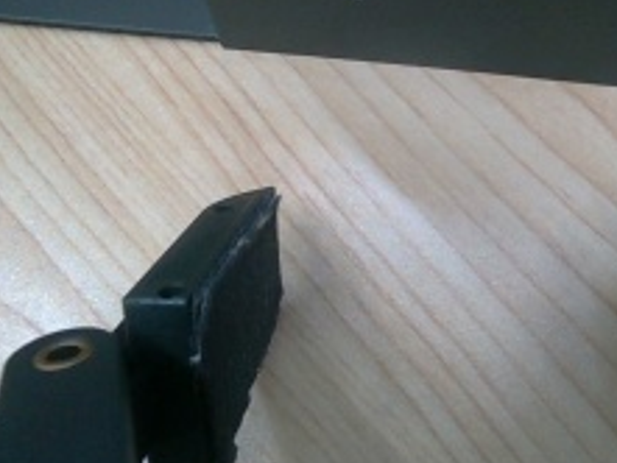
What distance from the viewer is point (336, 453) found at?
9.7cm

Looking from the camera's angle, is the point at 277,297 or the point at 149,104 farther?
the point at 149,104

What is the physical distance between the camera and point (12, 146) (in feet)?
0.440

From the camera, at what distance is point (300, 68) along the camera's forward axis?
0.440 feet

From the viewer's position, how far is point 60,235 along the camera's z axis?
122 mm

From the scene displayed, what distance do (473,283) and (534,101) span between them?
0.145 ft

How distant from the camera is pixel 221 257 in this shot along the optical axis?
71 millimetres

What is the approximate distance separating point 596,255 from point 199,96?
0.287 ft

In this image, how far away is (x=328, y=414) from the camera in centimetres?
10.0

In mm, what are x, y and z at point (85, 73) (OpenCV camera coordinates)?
(-49, -35, 141)

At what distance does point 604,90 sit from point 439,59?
0.118 ft

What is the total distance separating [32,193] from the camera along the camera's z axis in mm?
128

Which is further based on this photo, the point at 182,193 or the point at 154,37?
the point at 154,37

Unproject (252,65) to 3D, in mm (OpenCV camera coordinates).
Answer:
(-12, -37, 136)

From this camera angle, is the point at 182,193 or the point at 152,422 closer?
the point at 152,422

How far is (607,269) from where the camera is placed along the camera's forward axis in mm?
104

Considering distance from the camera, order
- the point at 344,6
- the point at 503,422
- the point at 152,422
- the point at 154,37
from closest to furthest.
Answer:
the point at 152,422 → the point at 503,422 → the point at 344,6 → the point at 154,37

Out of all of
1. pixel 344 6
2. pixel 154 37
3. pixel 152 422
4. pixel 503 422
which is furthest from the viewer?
pixel 154 37

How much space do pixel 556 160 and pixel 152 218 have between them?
3.14 inches

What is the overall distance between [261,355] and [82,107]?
78 millimetres

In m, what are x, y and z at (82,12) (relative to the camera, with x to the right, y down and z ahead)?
(-0.052, -0.051, 0.148)

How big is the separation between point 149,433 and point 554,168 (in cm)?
8.7

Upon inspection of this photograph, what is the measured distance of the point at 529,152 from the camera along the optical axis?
11.7cm
